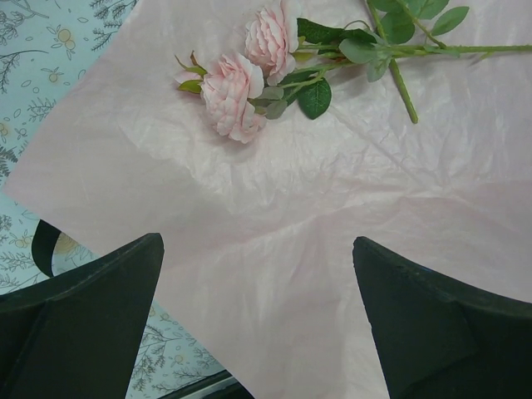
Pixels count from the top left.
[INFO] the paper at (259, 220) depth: 13.2 in
